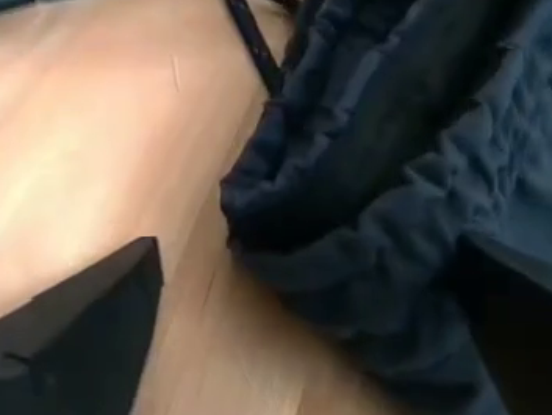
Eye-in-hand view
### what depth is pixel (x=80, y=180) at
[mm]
110

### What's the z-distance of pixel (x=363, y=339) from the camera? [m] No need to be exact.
0.11

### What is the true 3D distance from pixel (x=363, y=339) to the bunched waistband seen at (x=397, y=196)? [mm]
36

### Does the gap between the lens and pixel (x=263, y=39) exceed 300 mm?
no

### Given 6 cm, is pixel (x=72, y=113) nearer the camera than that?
no

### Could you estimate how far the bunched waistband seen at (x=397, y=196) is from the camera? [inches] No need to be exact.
4

